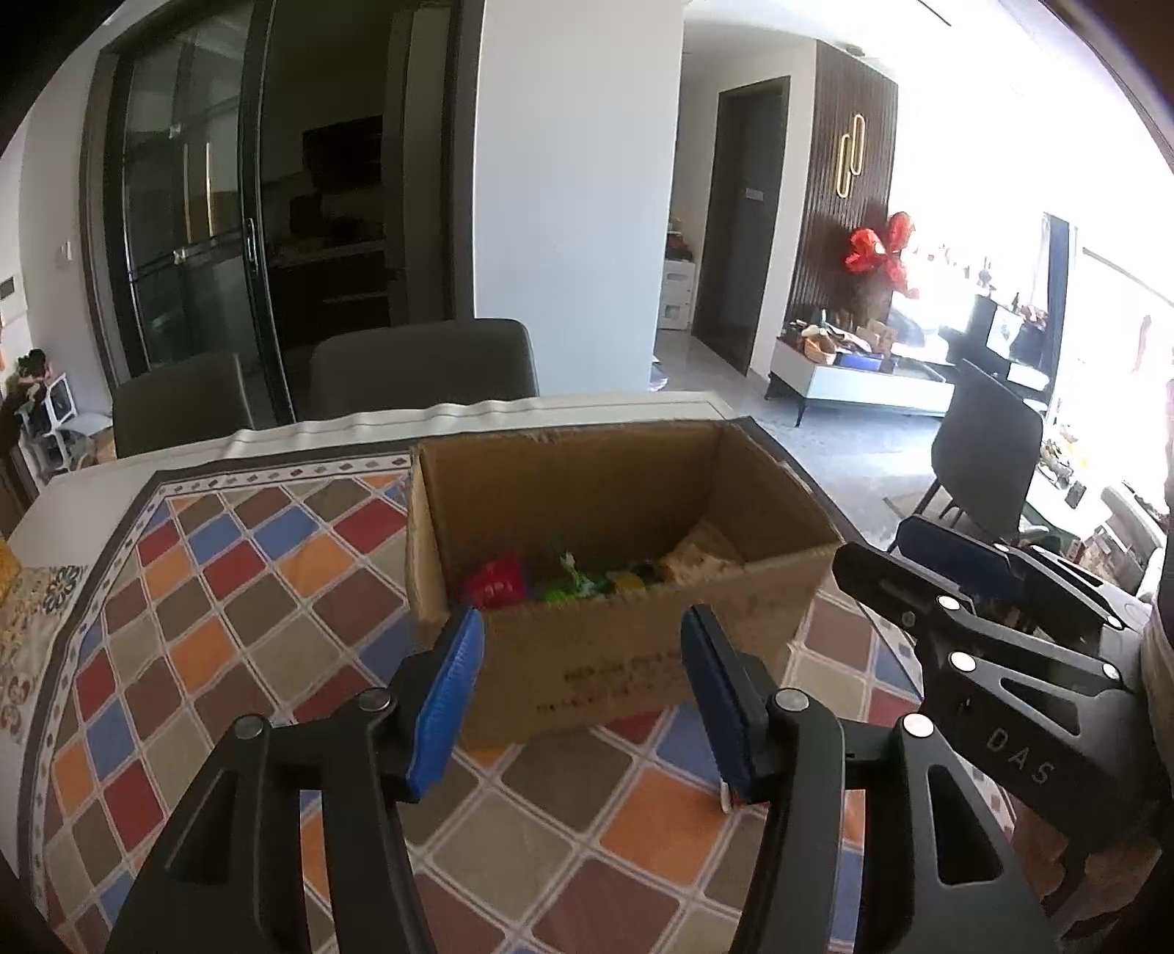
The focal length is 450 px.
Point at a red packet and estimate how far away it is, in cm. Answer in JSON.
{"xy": [497, 580], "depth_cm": 32.0}
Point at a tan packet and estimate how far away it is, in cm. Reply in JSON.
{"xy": [698, 558], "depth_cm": 34.3}
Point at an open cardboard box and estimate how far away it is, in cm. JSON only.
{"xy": [646, 661], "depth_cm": 23.1}
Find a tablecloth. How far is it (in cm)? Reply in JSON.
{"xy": [221, 588], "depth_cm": 34.0}
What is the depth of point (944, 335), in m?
2.40
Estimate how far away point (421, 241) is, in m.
1.23
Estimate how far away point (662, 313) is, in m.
3.39
